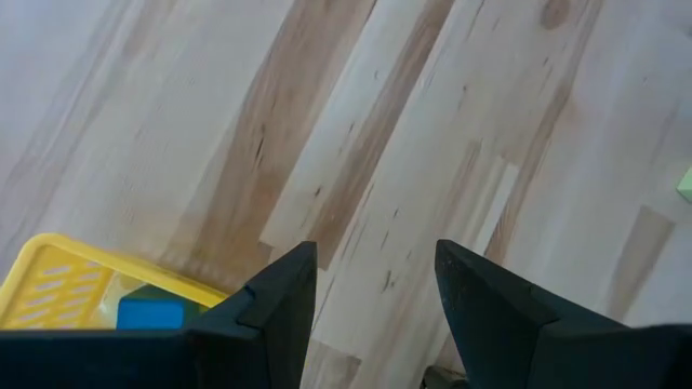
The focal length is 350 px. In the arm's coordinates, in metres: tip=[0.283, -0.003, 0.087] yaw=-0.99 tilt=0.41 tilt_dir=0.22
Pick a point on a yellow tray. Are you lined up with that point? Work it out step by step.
Yellow tray: at (65, 292)
Spot straight below the gripper: (340, 235)
Error right in the image ≈ -0.134 m
Error up in the image ≈ -0.022 m
Image right, in the arm's axes = (cos(yaw), sin(yaw)) = (cos(-0.99), sin(-0.99)) = (0.549, -0.836)
Image up, in the arm's axes = (-sin(yaw), cos(yaw)) = (0.836, 0.549)
Move = error right × image right + error up × image up = -0.134 × (0.549, -0.836) + (-0.022) × (0.836, 0.549) = (-0.092, 0.100) m
Target = tip + move = (0.283, -0.003) + (-0.092, 0.100) = (0.191, 0.097) m
Distance to move = √((-0.092)² + 0.100²) = 0.136 m
Lined up (within 0.02 m)? 0.136 ≥ 0.02, so no
